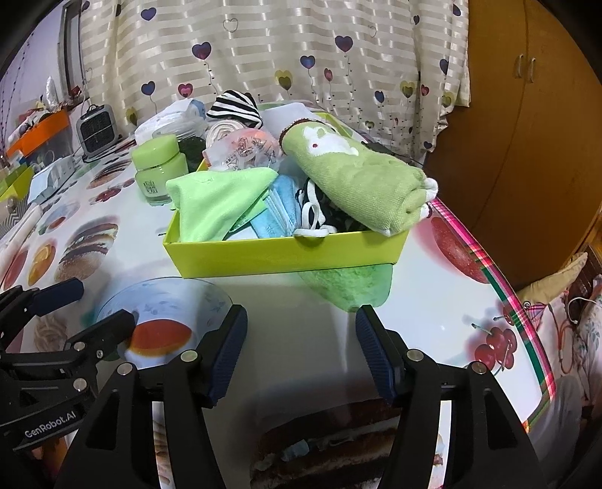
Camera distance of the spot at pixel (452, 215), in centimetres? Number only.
19
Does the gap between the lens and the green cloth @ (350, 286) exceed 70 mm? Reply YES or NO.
YES
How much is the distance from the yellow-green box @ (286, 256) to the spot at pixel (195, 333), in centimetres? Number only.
7
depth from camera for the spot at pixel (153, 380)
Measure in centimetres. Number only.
6
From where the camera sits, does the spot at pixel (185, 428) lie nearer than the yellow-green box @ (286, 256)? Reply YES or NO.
YES
